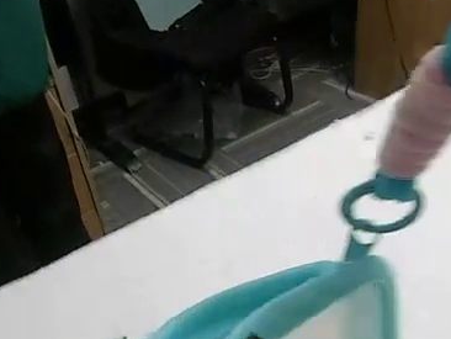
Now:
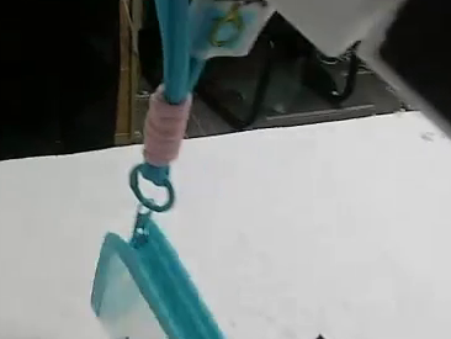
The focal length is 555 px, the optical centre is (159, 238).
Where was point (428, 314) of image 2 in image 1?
[429, 321]
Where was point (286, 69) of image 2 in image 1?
[224, 97]
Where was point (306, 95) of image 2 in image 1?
[251, 113]
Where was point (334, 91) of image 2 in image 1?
[277, 102]
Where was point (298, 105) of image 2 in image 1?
[247, 125]
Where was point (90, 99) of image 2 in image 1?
[49, 194]
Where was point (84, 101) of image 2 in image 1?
[44, 198]
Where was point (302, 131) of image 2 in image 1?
[250, 173]
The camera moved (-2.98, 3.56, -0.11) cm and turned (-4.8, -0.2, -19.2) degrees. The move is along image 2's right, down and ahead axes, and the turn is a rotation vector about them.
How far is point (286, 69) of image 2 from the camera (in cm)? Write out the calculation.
Match in image 1: (224, 97)
Lens distortion: small
With the camera's turn undone = (224, 97) rotated by (4.8, 0.2, 19.2) degrees = (279, 78)
Shift in y = 78 − 69 = 9 px, too small to triangulate
Estimated depth ≈ 257.7 cm
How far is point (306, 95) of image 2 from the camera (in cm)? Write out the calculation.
Match in image 1: (251, 113)
Lens distortion: small
With the camera's turn undone = (251, 113) rotated by (4.8, 0.2, 19.2) degrees = (299, 103)
Shift in y = 103 − 95 = 8 px, too small to triangulate
Estimated depth ≈ 242.6 cm
